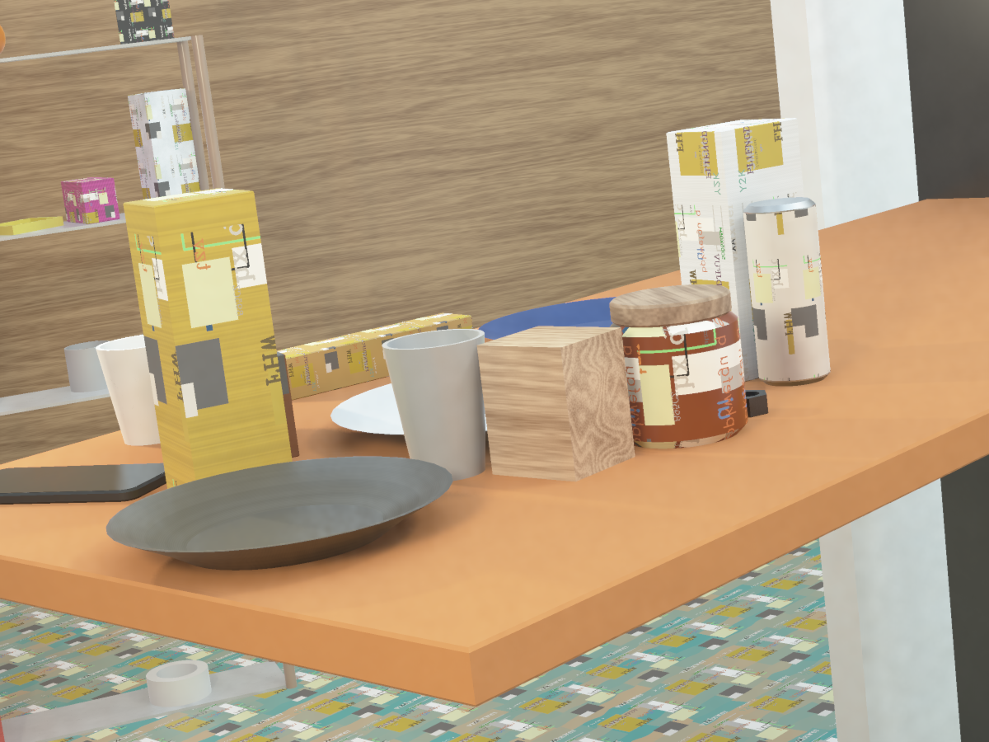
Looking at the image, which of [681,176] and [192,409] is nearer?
[192,409]

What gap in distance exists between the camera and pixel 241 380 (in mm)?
1220

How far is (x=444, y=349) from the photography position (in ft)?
3.918

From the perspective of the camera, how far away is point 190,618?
3.409ft

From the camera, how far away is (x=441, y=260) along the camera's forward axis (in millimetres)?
4569

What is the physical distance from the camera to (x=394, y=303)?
14.914 ft

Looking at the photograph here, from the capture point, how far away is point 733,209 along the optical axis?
1.395 m

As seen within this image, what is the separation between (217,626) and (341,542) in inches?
3.28

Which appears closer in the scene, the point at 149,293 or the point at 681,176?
the point at 149,293

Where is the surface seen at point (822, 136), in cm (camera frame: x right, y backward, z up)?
(43.5, -248.7, 31.1)

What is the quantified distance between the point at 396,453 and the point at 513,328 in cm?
42.1

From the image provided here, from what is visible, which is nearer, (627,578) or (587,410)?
(627,578)

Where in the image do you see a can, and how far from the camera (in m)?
(787,291), 1.365 m

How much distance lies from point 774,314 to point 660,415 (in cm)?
18.8

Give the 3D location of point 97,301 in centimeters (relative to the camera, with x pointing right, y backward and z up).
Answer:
(-91.2, -431.6, 16.0)

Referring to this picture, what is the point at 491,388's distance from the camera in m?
1.208

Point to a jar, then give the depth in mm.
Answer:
(681, 364), 1217 mm

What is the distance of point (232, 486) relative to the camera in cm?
120.2
